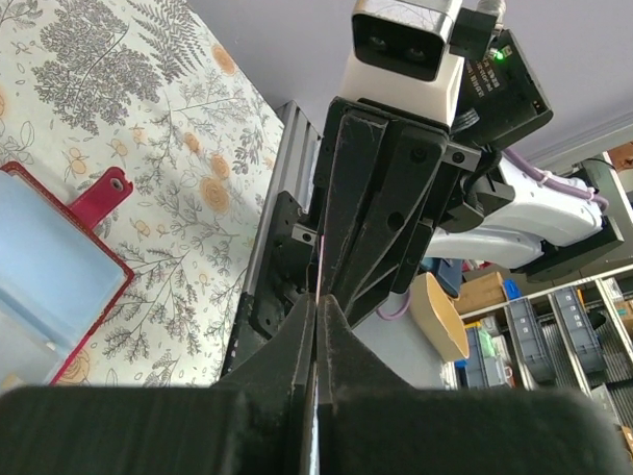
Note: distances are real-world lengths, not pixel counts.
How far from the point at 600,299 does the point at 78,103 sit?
4.176 m

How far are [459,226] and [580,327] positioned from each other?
12.720 feet

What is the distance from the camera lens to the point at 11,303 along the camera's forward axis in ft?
0.777

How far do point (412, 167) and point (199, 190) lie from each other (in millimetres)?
266

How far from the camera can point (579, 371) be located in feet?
11.005

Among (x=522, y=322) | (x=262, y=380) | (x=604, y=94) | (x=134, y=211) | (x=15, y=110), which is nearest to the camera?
(x=262, y=380)

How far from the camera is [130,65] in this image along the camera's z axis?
41.1cm

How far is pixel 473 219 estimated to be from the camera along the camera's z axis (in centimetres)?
34.5

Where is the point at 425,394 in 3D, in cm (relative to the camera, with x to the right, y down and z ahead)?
(0.8, 1.2, 3.3)

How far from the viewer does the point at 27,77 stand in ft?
1.024

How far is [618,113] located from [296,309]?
0.767 metres

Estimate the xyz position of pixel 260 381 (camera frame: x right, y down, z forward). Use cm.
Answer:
(-0.9, 2.5, 7.6)

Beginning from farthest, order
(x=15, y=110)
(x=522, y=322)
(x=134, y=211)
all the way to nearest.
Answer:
(x=522, y=322), (x=134, y=211), (x=15, y=110)

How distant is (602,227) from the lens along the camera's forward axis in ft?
1.540

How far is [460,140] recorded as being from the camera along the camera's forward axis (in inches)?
11.09

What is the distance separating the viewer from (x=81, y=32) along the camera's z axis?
1.220 ft

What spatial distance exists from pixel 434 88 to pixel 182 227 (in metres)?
0.252

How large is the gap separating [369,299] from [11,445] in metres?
0.225

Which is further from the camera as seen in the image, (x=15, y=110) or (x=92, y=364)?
(x=15, y=110)

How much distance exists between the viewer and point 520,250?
48.6 cm

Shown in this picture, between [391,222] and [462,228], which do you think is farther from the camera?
[462,228]

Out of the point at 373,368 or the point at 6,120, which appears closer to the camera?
the point at 373,368

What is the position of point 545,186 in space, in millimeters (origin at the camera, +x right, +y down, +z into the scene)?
(218, -48, 421)
